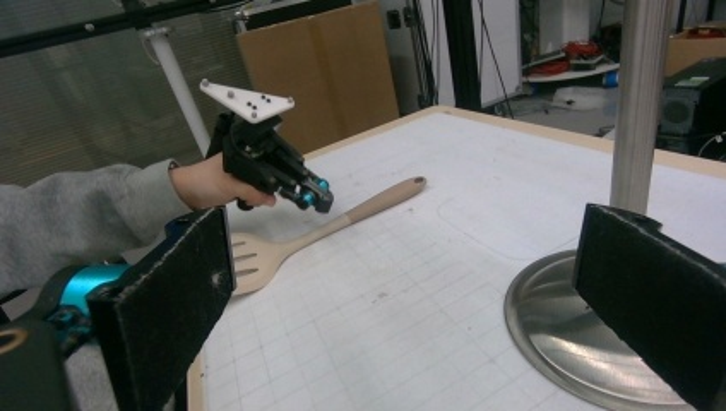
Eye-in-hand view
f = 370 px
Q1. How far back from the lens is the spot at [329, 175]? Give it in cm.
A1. 61.4 cm.

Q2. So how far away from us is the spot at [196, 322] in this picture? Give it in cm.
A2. 7.6 cm.

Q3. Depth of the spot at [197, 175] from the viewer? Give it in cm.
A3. 43.4 cm.

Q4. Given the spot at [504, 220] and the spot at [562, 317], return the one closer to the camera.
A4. The spot at [562, 317].

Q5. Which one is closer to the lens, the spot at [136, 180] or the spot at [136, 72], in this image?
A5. The spot at [136, 180].

